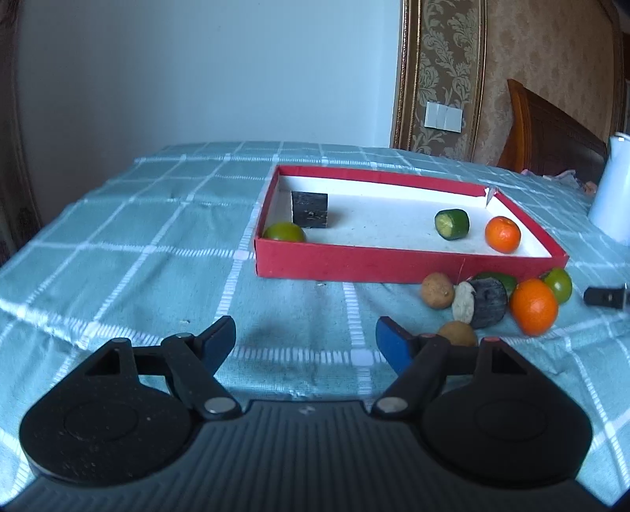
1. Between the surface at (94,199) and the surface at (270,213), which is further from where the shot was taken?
The surface at (94,199).
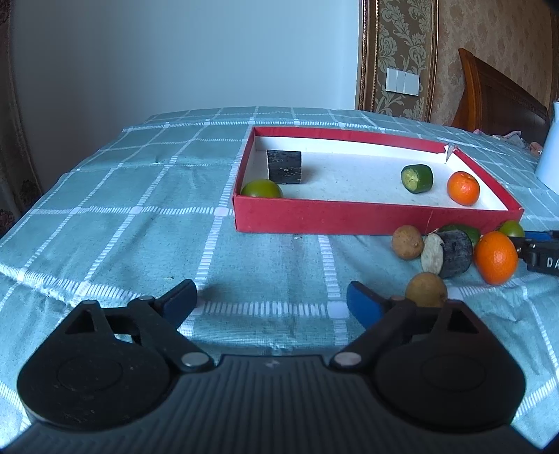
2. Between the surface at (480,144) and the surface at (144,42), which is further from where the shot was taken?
The surface at (144,42).
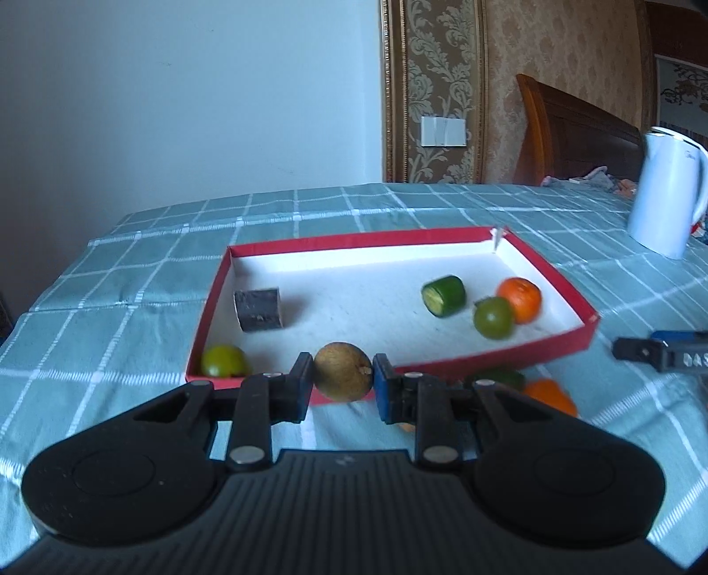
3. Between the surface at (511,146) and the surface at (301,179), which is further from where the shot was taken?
The surface at (511,146).
